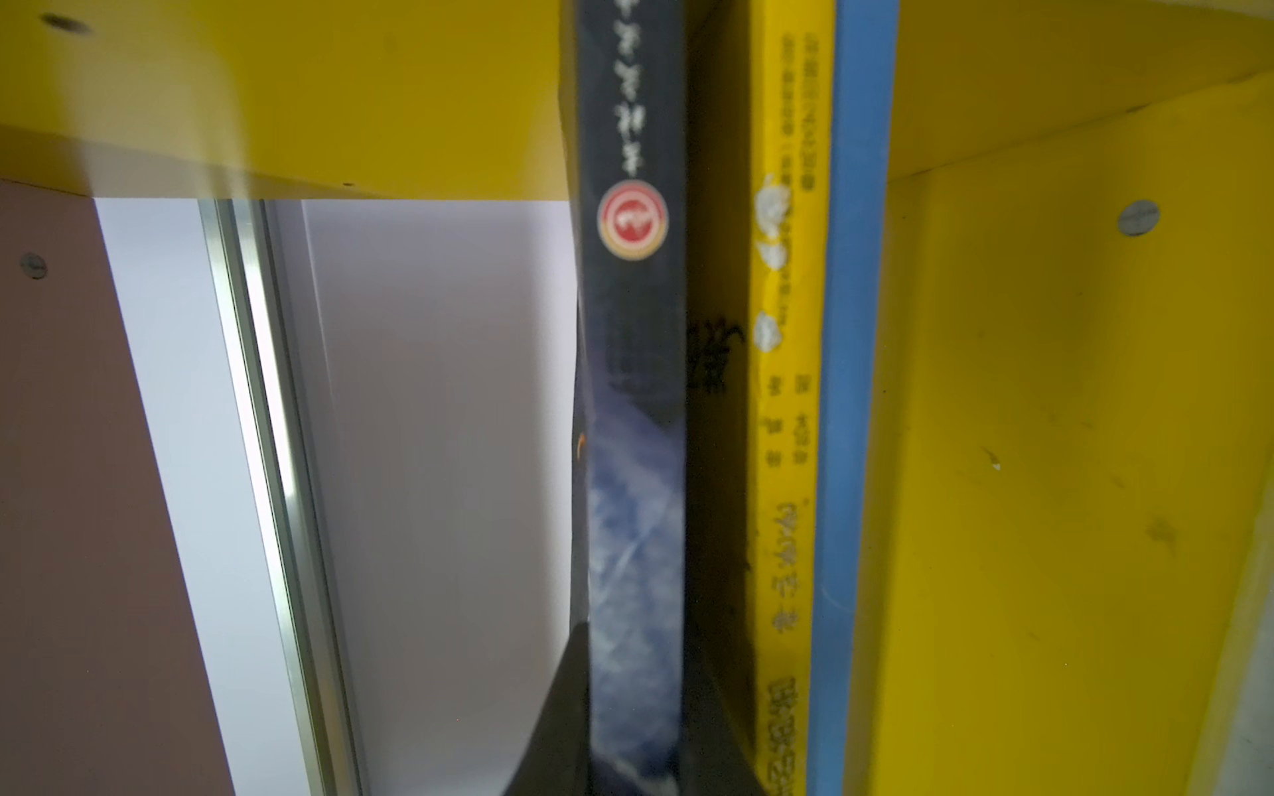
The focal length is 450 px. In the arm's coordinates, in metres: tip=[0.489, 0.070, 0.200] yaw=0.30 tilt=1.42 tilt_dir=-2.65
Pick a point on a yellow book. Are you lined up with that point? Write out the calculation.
Yellow book: at (758, 101)
Going straight down, the gripper lands at: (1261, 528)
Gap right in the image ≈ -0.029 m
Gap up in the image ≈ 0.089 m
Image right, in the arm's axes = (cos(yaw), sin(yaw)) = (cos(0.30), sin(0.30)) = (0.955, 0.296)
Image up, in the arm's axes = (-sin(yaw), cos(yaw)) = (-0.296, 0.955)
Move = gap right × image right + gap up × image up = -0.029 × (0.955, 0.296) + 0.089 × (-0.296, 0.955) = (-0.054, 0.076) m
New position = tip + move = (0.489, 0.070) + (-0.054, 0.076) = (0.435, 0.146) m
Length of the move = √((-0.054)² + 0.076²) = 0.093 m
Lined up (within 0.02 m)? 0.093 ≥ 0.02, so no
